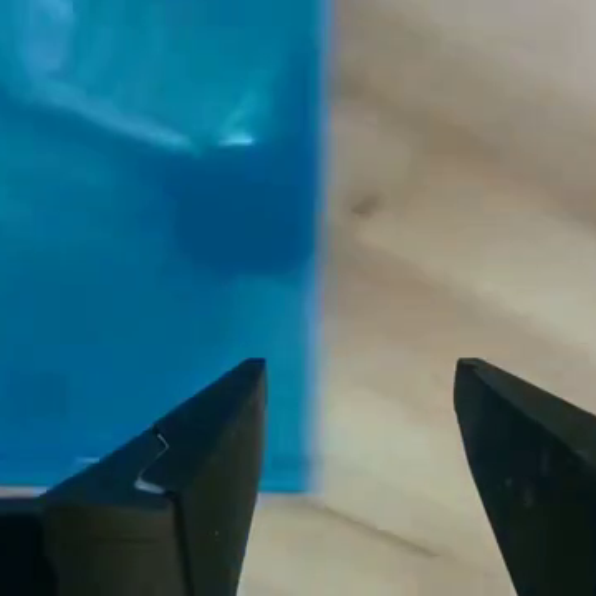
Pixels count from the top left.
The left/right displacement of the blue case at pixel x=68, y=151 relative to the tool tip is 8.5 centimetres left.
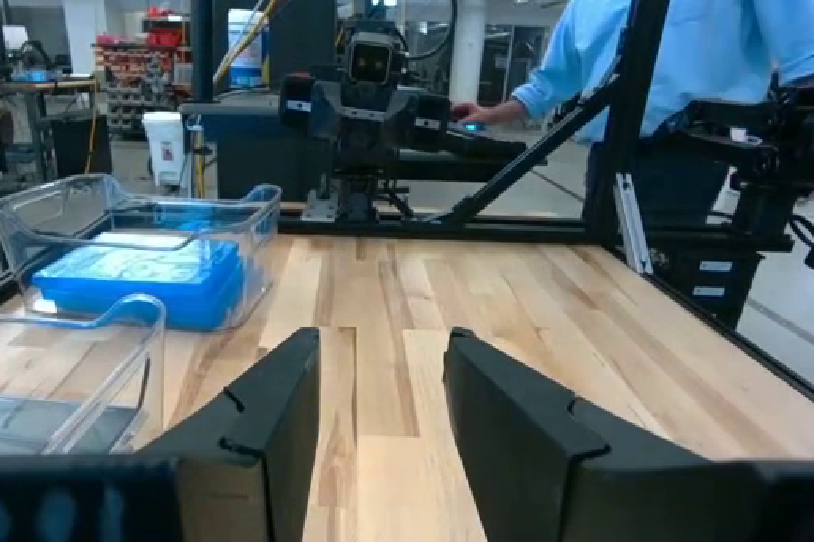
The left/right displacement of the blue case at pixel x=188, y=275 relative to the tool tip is 14.0 centimetres left.
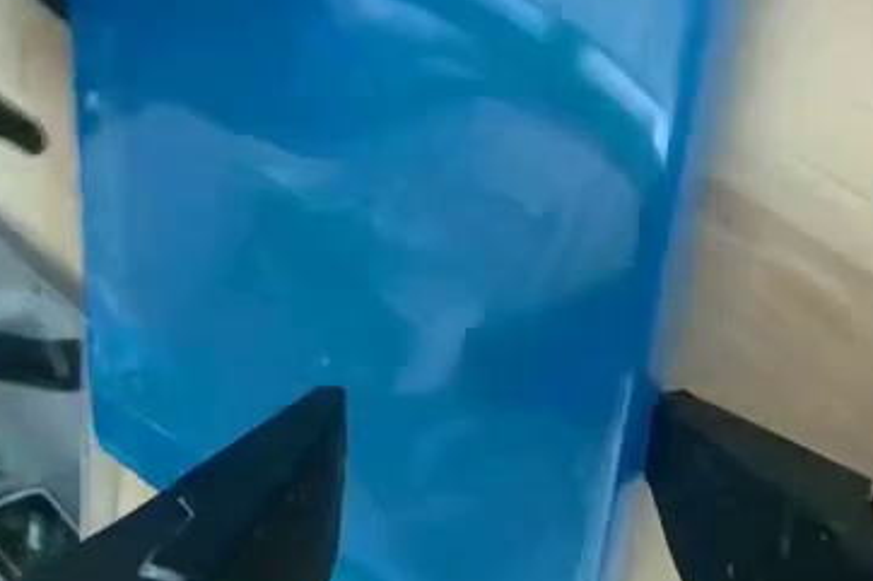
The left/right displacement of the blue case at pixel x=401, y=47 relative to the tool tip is 1.7 centimetres left.
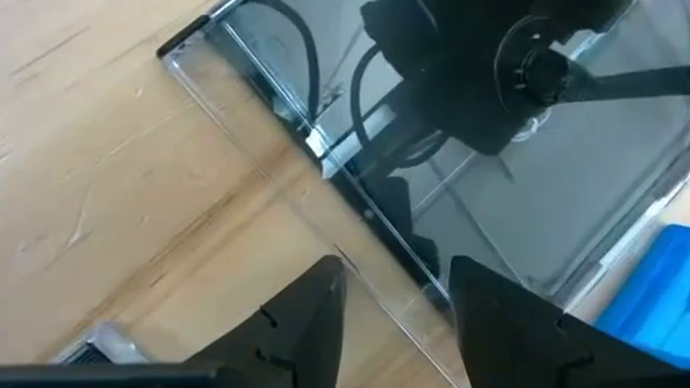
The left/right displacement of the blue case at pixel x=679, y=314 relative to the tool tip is 8.5 centimetres right.
